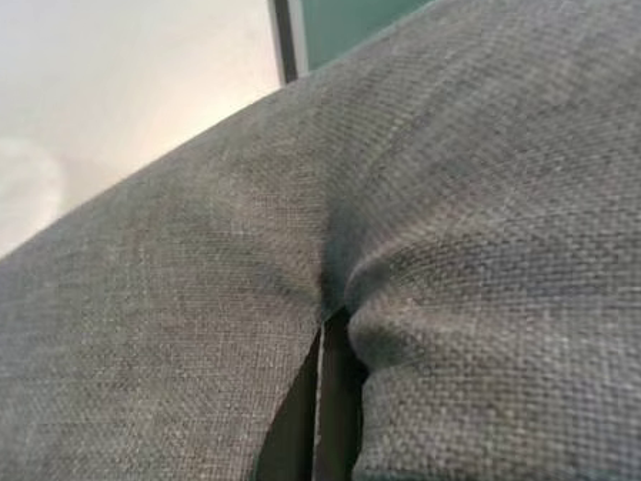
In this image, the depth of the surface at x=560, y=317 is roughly 6.2 cm.
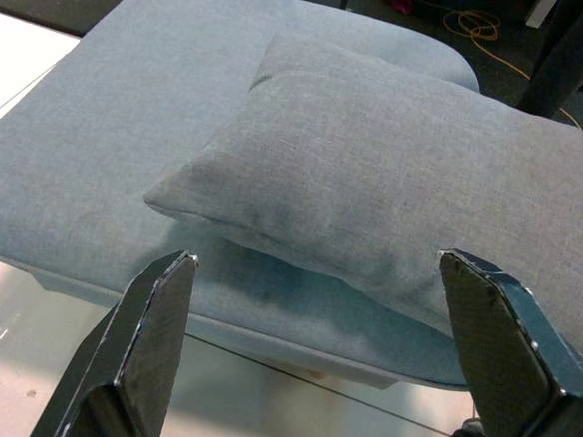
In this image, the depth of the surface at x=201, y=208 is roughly 28.1 cm.
